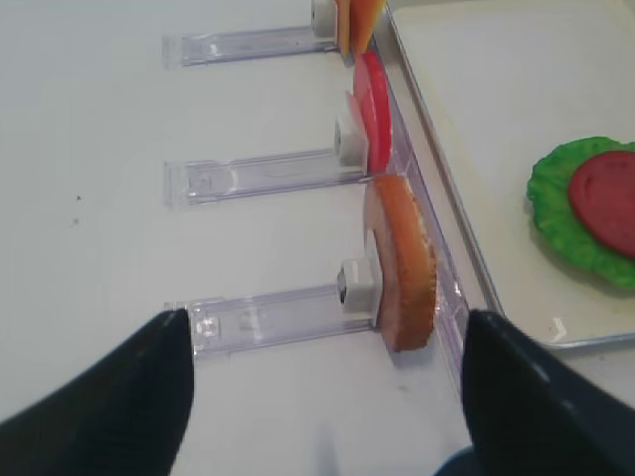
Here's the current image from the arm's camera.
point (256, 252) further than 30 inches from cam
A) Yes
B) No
B) No
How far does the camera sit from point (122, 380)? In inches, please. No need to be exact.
3 inches
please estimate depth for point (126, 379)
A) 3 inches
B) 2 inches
A) 3 inches
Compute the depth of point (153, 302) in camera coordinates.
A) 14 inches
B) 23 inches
A) 14 inches
